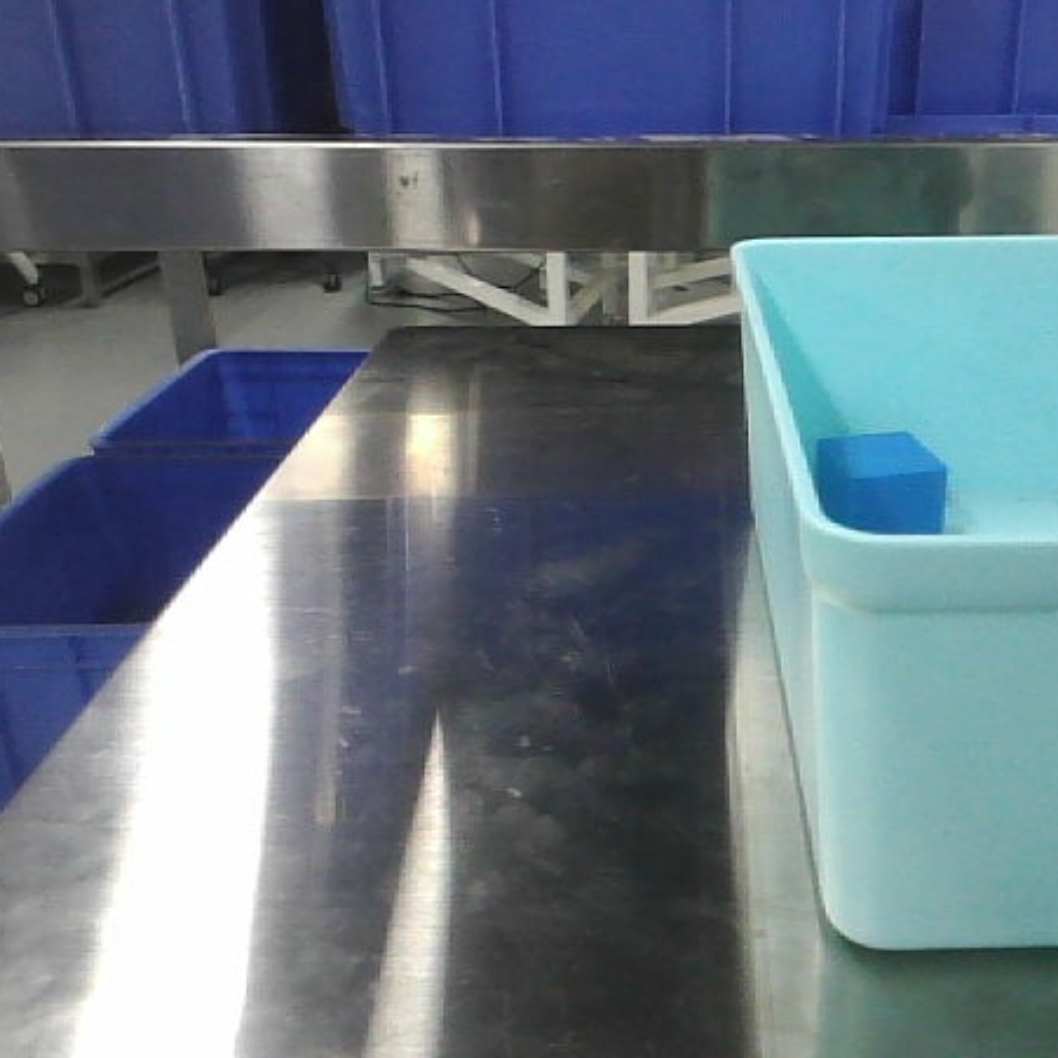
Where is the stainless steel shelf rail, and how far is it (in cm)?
(266, 195), 63.3 cm
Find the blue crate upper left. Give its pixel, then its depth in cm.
(52, 34), 65.7 cm
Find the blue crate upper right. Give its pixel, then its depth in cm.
(986, 34), 78.3 cm
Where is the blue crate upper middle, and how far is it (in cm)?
(430, 36), 68.1 cm
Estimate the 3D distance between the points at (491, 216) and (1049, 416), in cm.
34.3
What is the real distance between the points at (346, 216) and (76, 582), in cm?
62.8
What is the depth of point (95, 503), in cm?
111.4
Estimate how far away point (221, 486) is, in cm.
111.4
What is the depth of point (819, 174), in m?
0.63
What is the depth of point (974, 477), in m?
0.44
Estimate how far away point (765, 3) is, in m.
0.68
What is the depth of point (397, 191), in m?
0.63
